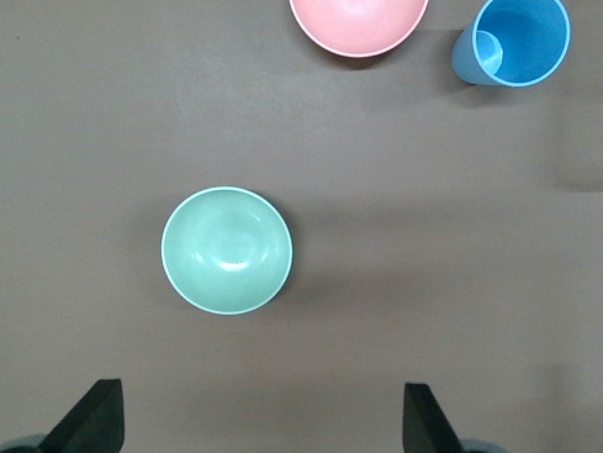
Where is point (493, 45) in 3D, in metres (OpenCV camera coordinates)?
(0.202, -0.191, 0.497)

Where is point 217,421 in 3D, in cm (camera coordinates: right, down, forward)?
(-10.2, 23.8, 58.3)

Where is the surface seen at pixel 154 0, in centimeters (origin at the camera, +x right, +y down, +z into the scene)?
(-15.4, -23.7, 49.4)

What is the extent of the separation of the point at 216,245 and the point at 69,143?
0.644 ft

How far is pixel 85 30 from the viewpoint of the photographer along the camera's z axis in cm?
49.9

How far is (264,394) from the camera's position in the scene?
57.7 centimetres

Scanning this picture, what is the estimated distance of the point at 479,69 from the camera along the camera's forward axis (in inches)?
16.82

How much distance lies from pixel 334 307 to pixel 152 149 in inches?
10.74

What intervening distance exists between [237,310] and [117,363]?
0.592ft

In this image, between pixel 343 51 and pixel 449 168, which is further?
pixel 449 168

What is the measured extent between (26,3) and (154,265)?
311mm

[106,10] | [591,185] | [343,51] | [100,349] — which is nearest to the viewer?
[343,51]

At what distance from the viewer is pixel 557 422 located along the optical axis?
1.909 ft

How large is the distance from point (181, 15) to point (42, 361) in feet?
1.414

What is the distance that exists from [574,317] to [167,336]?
478 millimetres

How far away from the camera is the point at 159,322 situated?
56.1cm

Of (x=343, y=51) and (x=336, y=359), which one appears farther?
(x=336, y=359)

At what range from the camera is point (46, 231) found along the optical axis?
21.22 inches

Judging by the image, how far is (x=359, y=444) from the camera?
58.8 centimetres

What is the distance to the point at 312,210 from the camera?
0.537 meters

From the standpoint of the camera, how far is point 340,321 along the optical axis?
560mm

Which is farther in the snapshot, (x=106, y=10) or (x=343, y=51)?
(x=106, y=10)

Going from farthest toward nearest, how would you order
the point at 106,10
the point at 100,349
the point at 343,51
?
the point at 100,349, the point at 106,10, the point at 343,51
